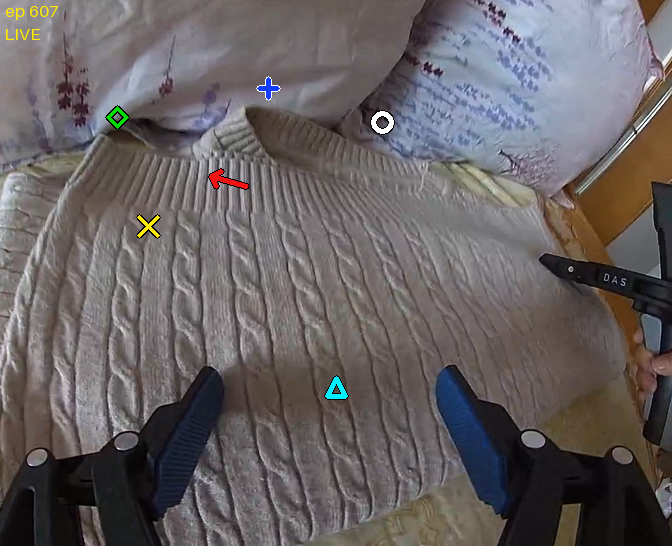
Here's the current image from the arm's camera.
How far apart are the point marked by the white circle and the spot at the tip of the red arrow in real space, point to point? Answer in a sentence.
The actual distance between the point marked by the white circle and the spot at the tip of the red arrow is close to 194 millimetres.

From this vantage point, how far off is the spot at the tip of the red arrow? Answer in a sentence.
The z-distance from the camera to the spot at the tip of the red arrow is 186 millimetres.

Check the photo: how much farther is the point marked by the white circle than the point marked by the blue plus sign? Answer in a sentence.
The front-to-back separation from the point marked by the blue plus sign back to the point marked by the white circle is 116 millimetres.

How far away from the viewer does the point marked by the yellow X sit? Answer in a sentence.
From the lens, the point marked by the yellow X is about 144 millimetres away.

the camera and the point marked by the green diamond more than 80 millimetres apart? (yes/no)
Yes

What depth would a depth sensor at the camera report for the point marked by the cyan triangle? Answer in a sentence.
The camera is separated from the point marked by the cyan triangle by 132 millimetres.

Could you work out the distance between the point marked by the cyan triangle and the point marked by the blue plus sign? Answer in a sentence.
distance from the point marked by the cyan triangle to the point marked by the blue plus sign is roughly 181 millimetres

